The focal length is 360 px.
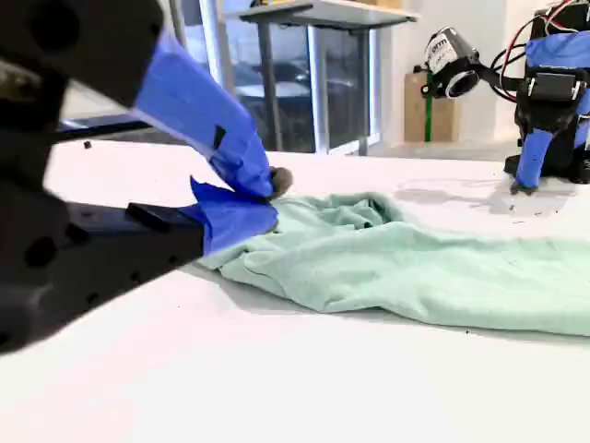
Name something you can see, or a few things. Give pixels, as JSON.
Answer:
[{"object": "cardboard box", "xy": [429, 105]}]

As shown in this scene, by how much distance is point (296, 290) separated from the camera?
0.204 metres
